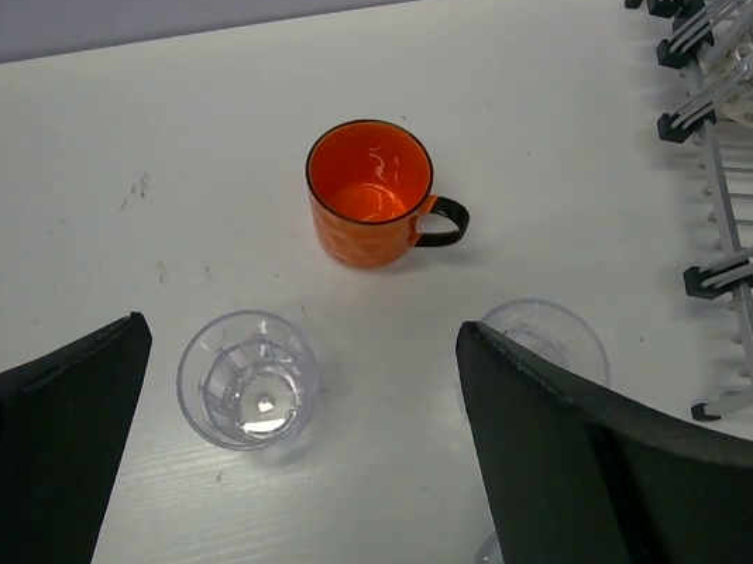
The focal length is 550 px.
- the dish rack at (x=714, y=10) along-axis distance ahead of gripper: 0.331 m
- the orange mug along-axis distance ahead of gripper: 0.260 m
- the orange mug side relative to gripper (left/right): Right
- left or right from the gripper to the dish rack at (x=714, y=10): Right
